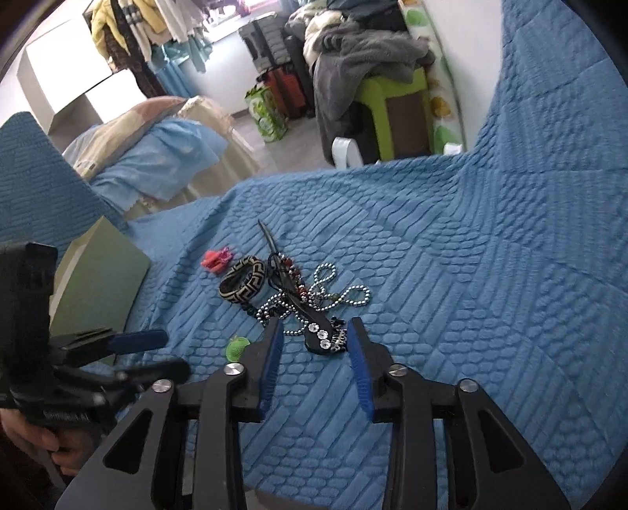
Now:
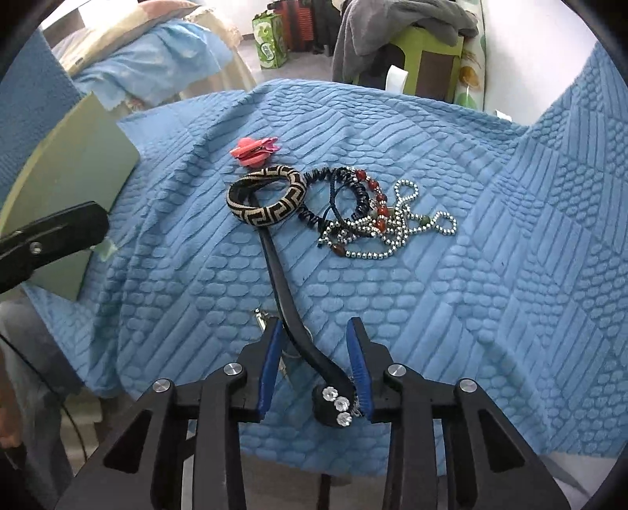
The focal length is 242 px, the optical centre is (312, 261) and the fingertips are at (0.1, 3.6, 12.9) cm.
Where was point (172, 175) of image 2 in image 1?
[167, 281]
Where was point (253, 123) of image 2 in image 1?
[221, 232]
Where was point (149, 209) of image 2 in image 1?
[155, 306]
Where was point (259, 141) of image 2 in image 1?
[219, 251]
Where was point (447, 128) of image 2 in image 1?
[378, 193]
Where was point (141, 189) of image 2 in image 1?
[153, 288]
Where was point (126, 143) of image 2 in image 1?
[137, 253]
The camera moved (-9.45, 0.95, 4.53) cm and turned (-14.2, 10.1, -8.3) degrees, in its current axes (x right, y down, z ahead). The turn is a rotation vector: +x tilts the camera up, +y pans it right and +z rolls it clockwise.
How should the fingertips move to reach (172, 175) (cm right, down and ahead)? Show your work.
Same point in image 1: (167, 281)
Lens distortion: too large to triangulate
Depth by eye ≈ 16.3 cm
Right of the camera ≈ -11.4 cm
Down from the camera ≈ -7.0 cm
Offset = (right, down, depth) - fingertips = (-11.4, -7.0, 16.3) - (0.1, 3.6, 12.9) = (-11.5, -10.6, 3.4) cm
Between the fingers? no
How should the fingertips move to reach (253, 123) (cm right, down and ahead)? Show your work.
Same point in image 1: (221, 232)
Lens distortion: large, but it has little effect on this depth
With the camera's turn undone = (221, 232) rotated by (14.2, -10.1, 8.3) degrees = (170, 143)
Parallax in x = 170 - 253 = -83 px
Pixels from centre = 170 - 312 = -142 px
Depth = (focal length * move right - pixels from centre * move ahead) / parallax = (242 * (-9.45) - (-142) * 4.53) / (-83) = (-2286.9 - (-643.26)) / (-83) = -1643.64 / (-83) = 19.8 cm
Right of the camera ≈ -5.6 cm
Down from the camera ≈ -13.1 cm
Offset = (right, down, depth) - fingertips = (-5.6, -13.1, 19.8) - (0.1, 3.6, 12.9) = (-5.7, -16.7, 6.9) cm
Between the fingers? no
